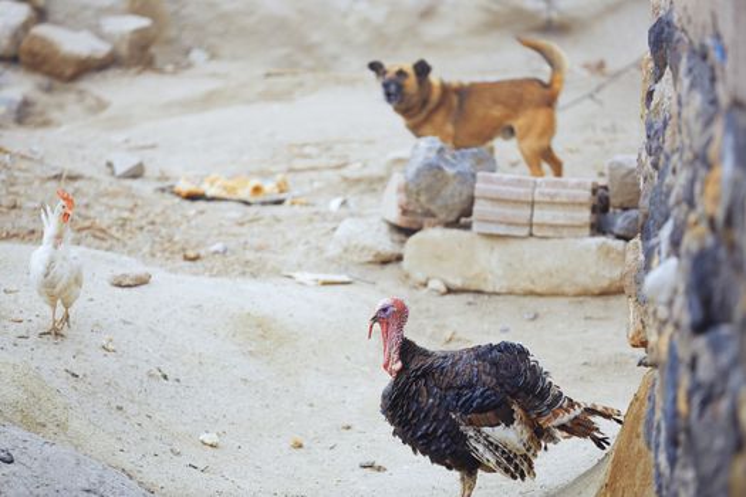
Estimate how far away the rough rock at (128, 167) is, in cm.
1116.4
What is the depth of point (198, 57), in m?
15.605
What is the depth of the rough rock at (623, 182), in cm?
850.8
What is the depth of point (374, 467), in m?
6.145
